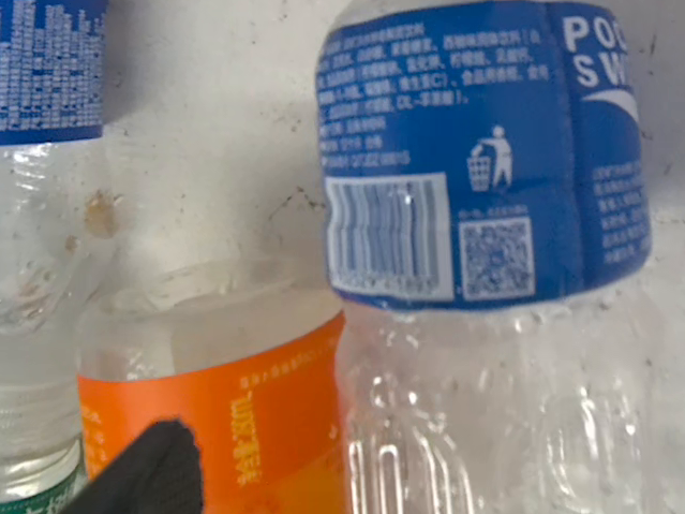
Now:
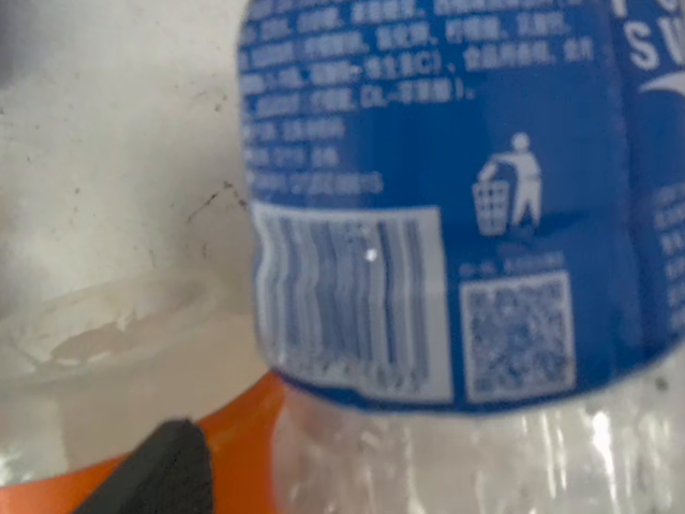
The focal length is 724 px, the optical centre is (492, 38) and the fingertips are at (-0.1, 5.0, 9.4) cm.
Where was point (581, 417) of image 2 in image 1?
[541, 319]
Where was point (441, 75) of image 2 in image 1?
[447, 88]
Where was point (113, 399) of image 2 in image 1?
[211, 332]
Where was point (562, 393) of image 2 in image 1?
[526, 297]
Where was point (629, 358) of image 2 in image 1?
[573, 279]
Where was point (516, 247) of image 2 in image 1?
[495, 200]
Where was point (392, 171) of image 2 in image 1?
[416, 149]
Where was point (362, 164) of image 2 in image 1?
[397, 146]
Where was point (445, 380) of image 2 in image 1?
[449, 285]
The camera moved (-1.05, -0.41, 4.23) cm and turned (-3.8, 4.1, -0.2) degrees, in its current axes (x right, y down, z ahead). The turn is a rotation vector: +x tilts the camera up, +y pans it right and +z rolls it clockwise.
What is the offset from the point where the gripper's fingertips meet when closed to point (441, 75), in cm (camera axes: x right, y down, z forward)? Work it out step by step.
In image 1: (447, 88)
Lens distortion: small
Without the rotation = (447, 88) rotated by (3.8, -4.1, 0.2) degrees = (395, 40)
Parallax in x = 395 - 441 = -46 px
Pixels from centre = 395 - 492 = -97 px
Depth = (focal length * move right - pixels from centre * move ahead) / parallax = (724 * (-1.05) - (-97) * 4.23) / (-46) = (-760.2 - (-410.31)) / (-46) = -349.89 / (-46) = 7.6 cm
Right of the camera = (x - centre x) * depth / focal length = (441 - 492) * 7.6 / 724 = -0.5 cm
Down from the camera = (y - centre y) * depth / focal length = (75 - 38) * 7.6 / 724 = 0.4 cm
From the fingertips = (right, down, depth) - fingertips = (-0.5, 0.4, 7.6) - (-0.1, 5.0, 9.4) = (-0.4, -4.6, -1.8) cm
Between the fingers? no
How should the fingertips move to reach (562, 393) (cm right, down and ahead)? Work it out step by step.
In image 1: (526, 297)
Lens distortion: small
Without the rotation = (526, 297) rotated by (3.8, -4.1, 0.2) degrees = (473, 244)
Parallax in y = 244 - 393 = -149 px
Pixels from centre = 244 - 38 = 206 px
Depth = (focal length * move down - pixels from centre * move ahead) / parallax = (724 * (-0.41) - 206 * 4.23) / (-149) = (-296.84 - 871.38) / (-149) = -1168.22 / (-149) = 7.8 cm
Right of the camera ~ 0.8 cm
Down from the camera ~ 3.6 cm
From the fingertips = (right, down, depth) - fingertips = (0.8, 3.6, 7.8) - (-0.1, 5.0, 9.4) = (0.9, -1.4, -1.6) cm
Between the fingers? no
